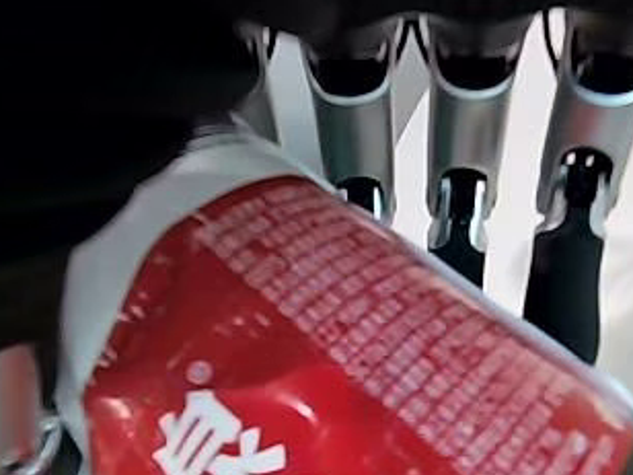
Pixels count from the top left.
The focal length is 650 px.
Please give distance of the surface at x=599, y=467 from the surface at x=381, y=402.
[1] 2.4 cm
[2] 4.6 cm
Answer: [1]
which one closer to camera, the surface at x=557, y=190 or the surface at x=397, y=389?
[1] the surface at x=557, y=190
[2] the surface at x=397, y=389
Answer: [2]
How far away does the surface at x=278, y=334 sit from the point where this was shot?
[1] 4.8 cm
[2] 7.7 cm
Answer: [2]
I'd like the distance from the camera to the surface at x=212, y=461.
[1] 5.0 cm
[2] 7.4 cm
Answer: [2]
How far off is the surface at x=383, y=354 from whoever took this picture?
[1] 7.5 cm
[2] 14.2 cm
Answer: [1]
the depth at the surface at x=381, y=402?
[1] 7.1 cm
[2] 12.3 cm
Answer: [1]
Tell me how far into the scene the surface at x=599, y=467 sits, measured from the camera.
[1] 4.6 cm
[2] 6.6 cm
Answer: [2]
